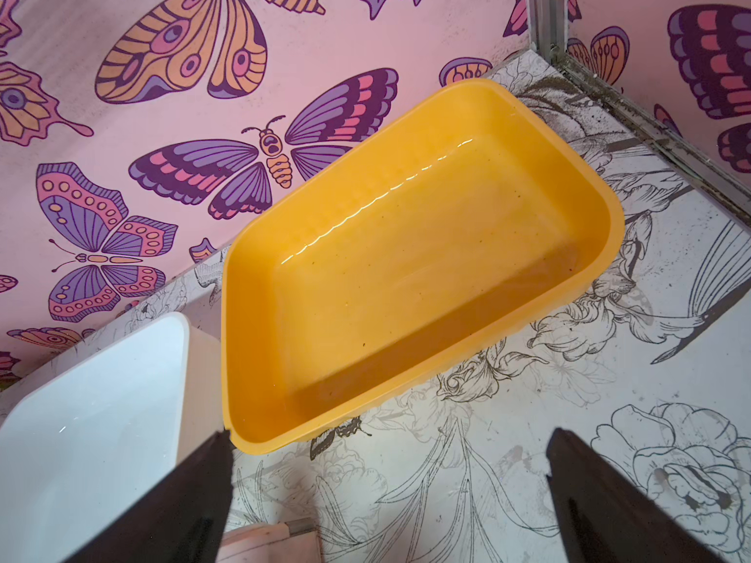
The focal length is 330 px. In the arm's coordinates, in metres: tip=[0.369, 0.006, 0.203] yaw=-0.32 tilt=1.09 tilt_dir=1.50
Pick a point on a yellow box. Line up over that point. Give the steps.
Yellow box: at (411, 262)
Spot straight below the gripper: (502, 477)
Error right in the image ≈ -0.062 m
Error up in the image ≈ 0.186 m
Image right, in the arm's axes = (cos(yaw), sin(yaw)) = (cos(-0.32), sin(-0.32)) = (0.949, -0.315)
Image up, in the arm's axes = (-sin(yaw), cos(yaw)) = (0.315, 0.949)
Move = error right × image right + error up × image up = -0.062 × (0.949, -0.315) + 0.186 × (0.315, 0.949) = (0.000, 0.196) m
Goal = tip + move = (0.369, 0.006) + (0.000, 0.196) = (0.369, 0.202) m
Distance to move = √(0.000² + 0.196²) = 0.196 m
Lined up before the move (within 0.02 m)? 0.196 ≥ 0.02, so no
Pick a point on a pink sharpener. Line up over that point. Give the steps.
Pink sharpener: at (269, 542)
Spot straight below the gripper: (502, 477)
Error right in the image ≈ -0.156 m
Error up in the image ≈ -0.037 m
Image right, in the arm's axes = (cos(yaw), sin(yaw)) = (cos(-0.32), sin(-0.32)) = (0.949, -0.315)
Image up, in the arm's axes = (-sin(yaw), cos(yaw)) = (0.315, 0.949)
Move = error right × image right + error up × image up = -0.156 × (0.949, -0.315) + (-0.037) × (0.315, 0.949) = (-0.160, 0.014) m
Goal = tip + move = (0.369, 0.006) + (-0.160, 0.014) = (0.209, 0.020) m
Distance to move = √((-0.160)² + 0.014²) = 0.161 m
Lined up before the move (within 0.02 m)? 0.161 ≥ 0.02, so no
